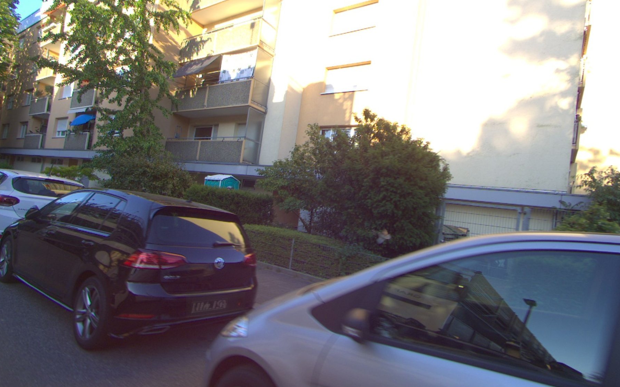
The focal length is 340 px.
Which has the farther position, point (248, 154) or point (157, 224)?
point (248, 154)

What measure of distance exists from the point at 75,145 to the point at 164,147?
9.31 meters

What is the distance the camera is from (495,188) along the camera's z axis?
12327mm

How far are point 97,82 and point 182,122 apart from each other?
20.2ft

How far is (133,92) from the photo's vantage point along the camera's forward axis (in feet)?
51.6

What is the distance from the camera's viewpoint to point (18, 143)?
29789mm

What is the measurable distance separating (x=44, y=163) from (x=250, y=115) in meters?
19.7

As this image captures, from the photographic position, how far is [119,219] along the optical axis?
3298 millimetres

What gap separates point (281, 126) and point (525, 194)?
10.2m

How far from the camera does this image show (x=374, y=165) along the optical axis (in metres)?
6.76

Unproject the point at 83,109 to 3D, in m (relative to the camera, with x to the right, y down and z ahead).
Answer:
(-14.32, -5.10, 21.74)

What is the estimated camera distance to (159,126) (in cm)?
1889

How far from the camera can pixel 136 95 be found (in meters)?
15.8

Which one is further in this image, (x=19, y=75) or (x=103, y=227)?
(x=19, y=75)

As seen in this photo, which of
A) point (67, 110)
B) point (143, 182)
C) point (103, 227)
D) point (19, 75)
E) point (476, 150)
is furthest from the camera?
point (19, 75)

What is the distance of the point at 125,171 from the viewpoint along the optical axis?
1178 centimetres

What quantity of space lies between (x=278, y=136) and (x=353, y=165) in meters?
9.26

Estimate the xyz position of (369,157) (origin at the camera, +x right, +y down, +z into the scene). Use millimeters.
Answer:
(1210, -705, 6924)

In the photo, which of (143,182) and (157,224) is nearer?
(157,224)

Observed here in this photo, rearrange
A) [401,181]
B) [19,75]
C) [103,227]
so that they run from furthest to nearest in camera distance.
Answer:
[19,75] > [401,181] > [103,227]

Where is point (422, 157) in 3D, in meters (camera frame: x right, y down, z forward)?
(2.68, -0.83, 8.11)

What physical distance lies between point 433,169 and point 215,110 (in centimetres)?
1266

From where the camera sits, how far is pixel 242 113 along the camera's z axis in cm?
1726
